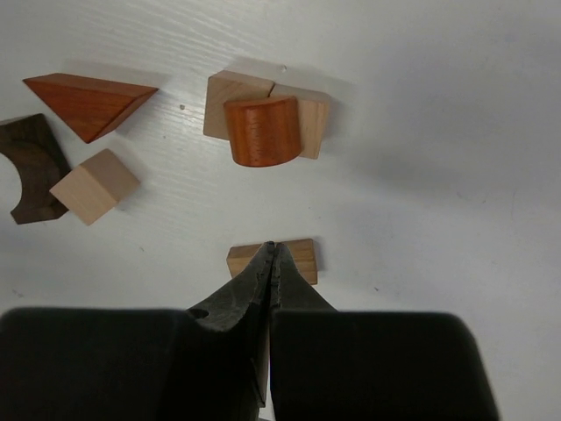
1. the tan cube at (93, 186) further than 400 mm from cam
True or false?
false
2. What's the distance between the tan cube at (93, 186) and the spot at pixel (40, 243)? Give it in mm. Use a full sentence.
The distance from the tan cube at (93, 186) to the spot at pixel (40, 243) is 101 mm.
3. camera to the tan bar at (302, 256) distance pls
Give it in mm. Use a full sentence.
In this image, the depth of the tan bar at (302, 256) is roughly 231 mm.
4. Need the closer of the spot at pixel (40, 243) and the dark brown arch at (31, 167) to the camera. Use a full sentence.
Comparing how far the spot at pixel (40, 243) and the dark brown arch at (31, 167) are from the camera, the nearer is the dark brown arch at (31, 167).
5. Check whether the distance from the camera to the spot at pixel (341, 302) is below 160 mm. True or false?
false
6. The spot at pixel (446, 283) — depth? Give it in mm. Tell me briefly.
The depth of the spot at pixel (446, 283) is 251 mm.
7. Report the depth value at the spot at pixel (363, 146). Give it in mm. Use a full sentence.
The spot at pixel (363, 146) has a depth from the camera of 207 mm.
